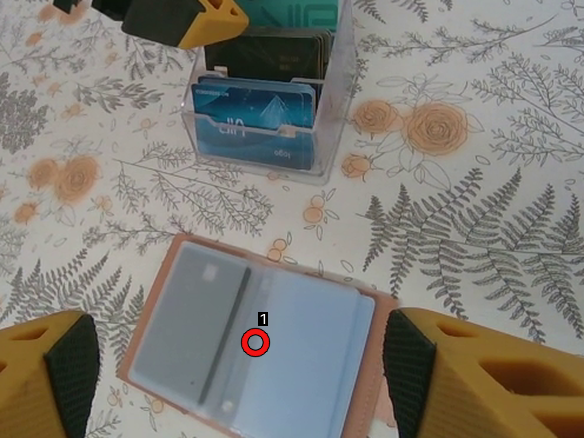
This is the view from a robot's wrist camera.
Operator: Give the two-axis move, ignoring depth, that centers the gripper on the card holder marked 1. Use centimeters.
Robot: Right 1.0 centimetres; down 14.7 centimetres.
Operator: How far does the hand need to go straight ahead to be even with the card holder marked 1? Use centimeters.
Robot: Roughly 13.4 centimetres.
